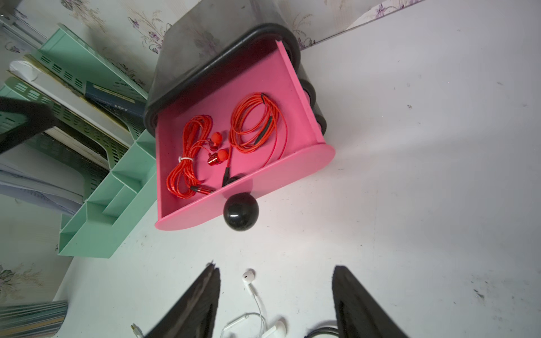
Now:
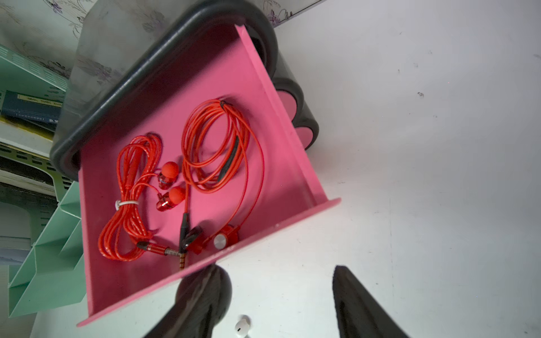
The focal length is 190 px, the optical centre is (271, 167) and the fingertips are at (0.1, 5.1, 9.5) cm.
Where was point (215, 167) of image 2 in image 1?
[252, 137]
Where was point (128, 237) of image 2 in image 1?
[185, 182]
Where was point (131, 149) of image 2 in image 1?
[191, 123]
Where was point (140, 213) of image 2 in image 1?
[193, 168]
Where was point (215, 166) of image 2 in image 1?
[252, 136]
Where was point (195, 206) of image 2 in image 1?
[234, 164]
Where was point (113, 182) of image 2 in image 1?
[176, 144]
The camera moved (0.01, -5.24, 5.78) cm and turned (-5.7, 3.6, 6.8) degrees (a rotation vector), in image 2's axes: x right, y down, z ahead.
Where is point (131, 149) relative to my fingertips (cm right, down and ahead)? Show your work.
Same point in image 1: (191, 123)
Lens distortion: small
Corrected for the turn = (191, 123) rotated by (5.7, -3.6, -6.8) degrees = (168, 112)
Disparity in x = 168 − 131 = 37 px
Pixels from centre = 168 − 271 = -103 px
Depth = (focal length × move right − pixels from centre × move ahead) ÷ disparity = (190 × 0.01 − (-103) × 5.78) ÷ 37 = (1.9 − (-595.34)) ÷ 37 = 597.24 ÷ 37 = 16.1 cm
Right of the camera = (x − centre x) × depth ÷ focal length = (131 − 271) × 16.1 ÷ 190 = -11.9 cm
Down from the camera = (y − centre y) × depth ÷ focal length = (149 − 167) × 16.1 ÷ 190 = -1.5 cm
Offset = (right, down, depth) − fingertips = (-11.9, -1.5, 16.1) − (0.1, 5.1, 9.5) = (-12.0, -6.6, 6.6) cm
Between the fingers? no
